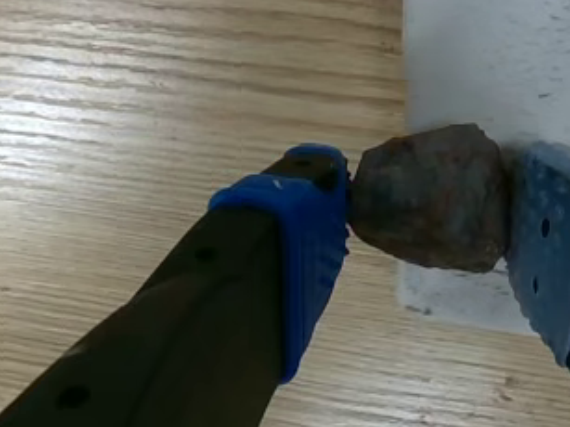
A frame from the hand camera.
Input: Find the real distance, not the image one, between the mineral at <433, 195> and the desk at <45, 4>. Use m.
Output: I'd say 0.079 m.
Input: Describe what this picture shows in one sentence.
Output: A gripper with blue-tipped fingers holds a dark, rough rock above a light wood-grain surface with a white, flat object on it.
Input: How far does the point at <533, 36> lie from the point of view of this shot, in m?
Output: Roughly 0.100 m.
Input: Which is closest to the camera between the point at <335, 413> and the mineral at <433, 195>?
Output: The mineral at <433, 195> is nearer.
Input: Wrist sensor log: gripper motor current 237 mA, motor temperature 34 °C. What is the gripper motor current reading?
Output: 237 mA
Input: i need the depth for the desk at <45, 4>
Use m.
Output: Looks like 0.137 m.
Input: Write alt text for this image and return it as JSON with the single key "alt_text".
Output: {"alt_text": "Close-up of a dark brownish-grey rock held by blue gripper fingertips over a light wood-grain surface and a white flat object."}
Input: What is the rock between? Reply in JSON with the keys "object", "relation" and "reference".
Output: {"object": "rock", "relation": "between", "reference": "the two blue-tipped gripper fingers"}
